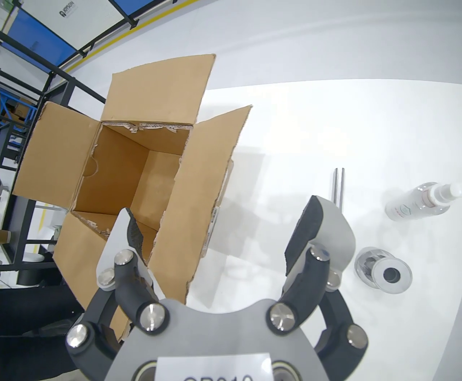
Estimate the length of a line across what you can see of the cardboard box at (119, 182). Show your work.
True size: about 47.0 cm
Endpoints: (80, 302), (160, 61)
Apparent size = sqrt((160 - 80)^2 + (302 - 61)^2) = 254 px
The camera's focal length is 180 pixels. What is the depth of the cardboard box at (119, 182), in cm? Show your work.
Distance from the camera = focal length * true size / apparent size = 180 * 47.0 / 254 = 33.3 cm
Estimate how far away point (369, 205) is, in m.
0.28
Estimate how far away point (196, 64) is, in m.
0.28
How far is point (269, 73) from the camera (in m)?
1.15
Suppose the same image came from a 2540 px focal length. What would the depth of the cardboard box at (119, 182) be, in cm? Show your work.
Distance from the camera = focal length * true size / apparent size = 2540 * 47.0 / 254 = 470.0 cm
